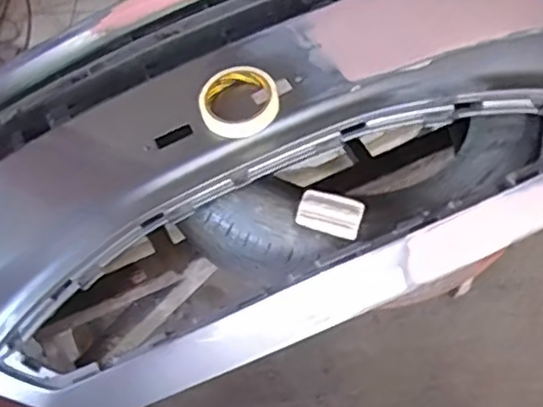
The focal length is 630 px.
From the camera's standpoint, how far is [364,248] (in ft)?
2.451

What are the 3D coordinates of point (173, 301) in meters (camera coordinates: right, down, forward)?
(-0.157, 0.156, 1.000)

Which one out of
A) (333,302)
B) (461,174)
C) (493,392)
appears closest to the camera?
(333,302)

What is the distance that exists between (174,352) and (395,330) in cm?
100.1

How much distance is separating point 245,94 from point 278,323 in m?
0.302

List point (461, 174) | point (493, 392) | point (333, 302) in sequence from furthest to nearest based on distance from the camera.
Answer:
point (493, 392)
point (461, 174)
point (333, 302)

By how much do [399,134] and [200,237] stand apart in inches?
16.05

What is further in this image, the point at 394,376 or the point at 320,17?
the point at 394,376

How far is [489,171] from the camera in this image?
82.8cm

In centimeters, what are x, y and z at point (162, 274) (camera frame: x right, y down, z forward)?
(-16.2, 10.5, 91.8)

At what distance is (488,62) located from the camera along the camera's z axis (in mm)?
829

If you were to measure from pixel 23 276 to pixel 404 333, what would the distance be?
3.580ft

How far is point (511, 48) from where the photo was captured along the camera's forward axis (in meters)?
0.834

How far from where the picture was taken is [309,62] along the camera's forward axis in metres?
0.844

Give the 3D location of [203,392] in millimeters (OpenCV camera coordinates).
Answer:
(-165, 447, 1498)

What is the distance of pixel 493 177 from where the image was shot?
81.7cm

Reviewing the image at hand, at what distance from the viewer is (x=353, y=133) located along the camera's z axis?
0.811m

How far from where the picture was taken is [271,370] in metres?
1.552

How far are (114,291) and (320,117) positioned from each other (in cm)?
37.8

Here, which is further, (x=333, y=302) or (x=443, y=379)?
(x=443, y=379)

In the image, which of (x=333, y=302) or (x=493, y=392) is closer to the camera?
(x=333, y=302)

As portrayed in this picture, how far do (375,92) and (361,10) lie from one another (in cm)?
13.5

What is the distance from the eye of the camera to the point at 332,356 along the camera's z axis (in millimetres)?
1600
